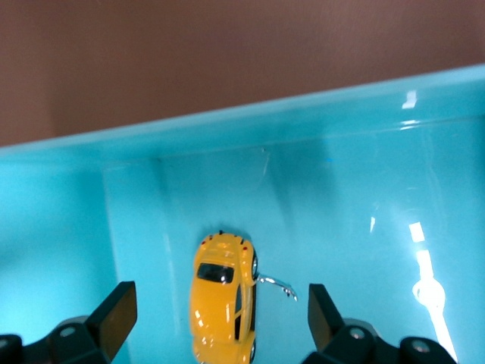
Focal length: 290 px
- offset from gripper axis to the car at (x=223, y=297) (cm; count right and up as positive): -0.3, -2.5
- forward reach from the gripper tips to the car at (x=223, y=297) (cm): 3.9
